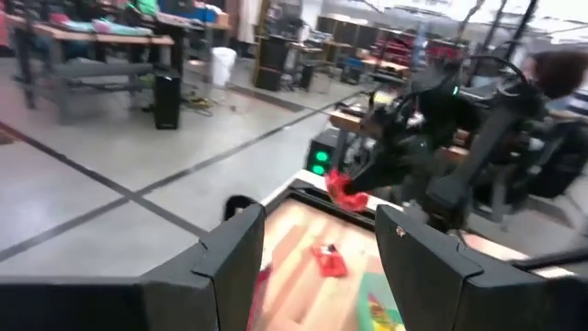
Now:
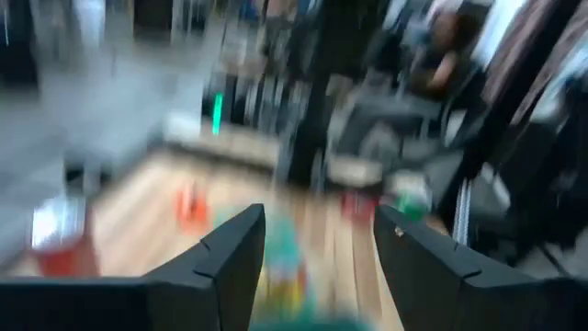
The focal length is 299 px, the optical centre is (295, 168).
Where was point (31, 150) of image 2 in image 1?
[166, 175]
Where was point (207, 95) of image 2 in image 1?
[314, 144]
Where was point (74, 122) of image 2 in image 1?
[199, 156]
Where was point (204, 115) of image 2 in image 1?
[308, 162]
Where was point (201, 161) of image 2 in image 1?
[332, 213]
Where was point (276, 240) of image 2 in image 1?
hidden
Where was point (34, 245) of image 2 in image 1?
hidden
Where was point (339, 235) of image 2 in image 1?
hidden
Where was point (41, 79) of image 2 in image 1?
[180, 118]
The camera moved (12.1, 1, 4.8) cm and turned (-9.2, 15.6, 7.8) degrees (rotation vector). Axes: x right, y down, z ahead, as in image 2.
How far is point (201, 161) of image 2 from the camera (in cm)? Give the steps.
Same point in image 1: (332, 213)
Lens distortion: small
Corrected for the turn = (332, 213) rotated by (9.2, -15.6, -7.8) degrees = (253, 165)
Parallax in x = 253 − 201 = 52 px
Pixels from centre = 253 − 295 = -42 px
Depth = (focal length × move right − pixels from centre × move ahead) ÷ parallax = (299 × 12.1 − (-42) × 4.8) ÷ 52 = (3617.9 − (-201.6)) ÷ 52 = 3819.5 ÷ 52 = 73.5 cm
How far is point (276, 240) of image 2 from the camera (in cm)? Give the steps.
Same point in image 1: hidden, so can't triangulate
Depth ≈ 53.1 cm
